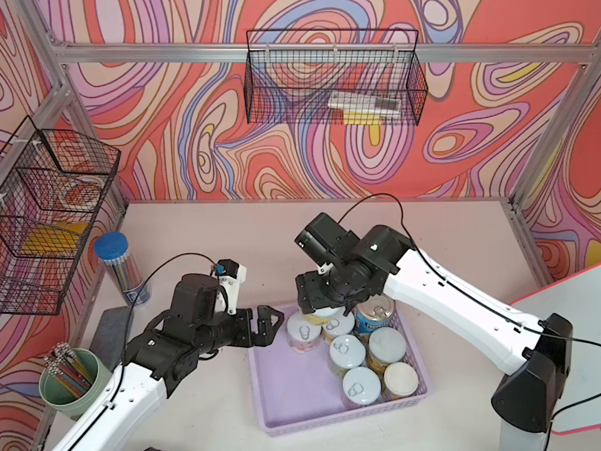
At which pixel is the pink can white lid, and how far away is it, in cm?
(361, 385), 82.7 cm
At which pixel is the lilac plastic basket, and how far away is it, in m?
(302, 392), 0.874 m
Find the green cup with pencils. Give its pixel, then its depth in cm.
(63, 361), 74.0 cm
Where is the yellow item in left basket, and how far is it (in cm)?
(63, 239), 72.8 cm
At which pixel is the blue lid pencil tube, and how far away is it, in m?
(113, 248), 0.867 m
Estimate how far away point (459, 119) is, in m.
1.058
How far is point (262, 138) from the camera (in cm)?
110.4
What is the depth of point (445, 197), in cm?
126.3
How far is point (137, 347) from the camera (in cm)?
55.3
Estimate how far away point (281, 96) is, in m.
1.021
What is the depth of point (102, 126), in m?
1.054
